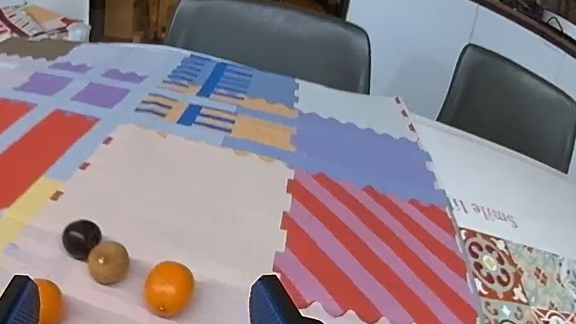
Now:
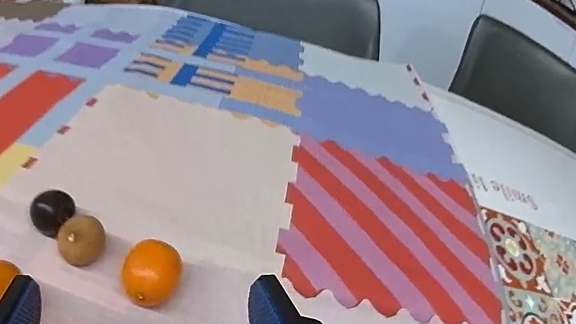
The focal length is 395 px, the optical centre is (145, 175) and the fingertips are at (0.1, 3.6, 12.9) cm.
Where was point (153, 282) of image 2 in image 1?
[171, 296]
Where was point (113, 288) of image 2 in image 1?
[137, 303]
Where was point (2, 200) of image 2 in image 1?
[34, 229]
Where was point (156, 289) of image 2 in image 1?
[174, 301]
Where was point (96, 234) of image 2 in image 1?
[122, 257]
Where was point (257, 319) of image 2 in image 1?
[259, 319]
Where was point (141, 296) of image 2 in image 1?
[162, 308]
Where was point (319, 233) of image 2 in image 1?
[310, 254]
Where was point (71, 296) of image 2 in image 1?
[100, 310]
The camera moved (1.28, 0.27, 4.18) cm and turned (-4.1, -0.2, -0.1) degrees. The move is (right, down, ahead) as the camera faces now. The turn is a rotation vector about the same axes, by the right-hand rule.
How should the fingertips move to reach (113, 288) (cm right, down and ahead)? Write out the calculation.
Match in image 1: (137, 303)
Lens distortion: small
Without the rotation = (137, 303) rotated by (4.1, 0.2, 0.1) degrees = (138, 272)
Parallax in x = 138 - 113 = 25 px
Pixels from centre = 138 - 145 = -7 px
Depth = (focal length · move right - pixels from centre · move ahead) / parallax = (395 · 1.28 - (-7) · 4.18) / 25 = (505.6 - (-29.26)) / 25 = 534.86 / 25 = 21.4 cm
Right of the camera ≈ -1.7 cm
Down from the camera ≈ 6.3 cm
Offset = (right, down, depth) - fingertips = (-1.7, 6.3, 21.4) - (0.1, 3.6, 12.9) = (-1.8, 2.7, 8.5) cm
If I closed now, would that point be between the fingertips? no
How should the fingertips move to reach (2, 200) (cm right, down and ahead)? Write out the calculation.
Match in image 1: (34, 229)
Lens distortion: too large to triangulate
Depth ≈ 25.5 cm
Right of the camera ≈ -9.7 cm
Down from the camera ≈ 1.7 cm
Offset = (right, down, depth) - fingertips = (-9.7, 1.7, 25.5) - (0.1, 3.6, 12.9) = (-9.8, -1.9, 12.6) cm
If I closed now, would that point be between the fingertips? no
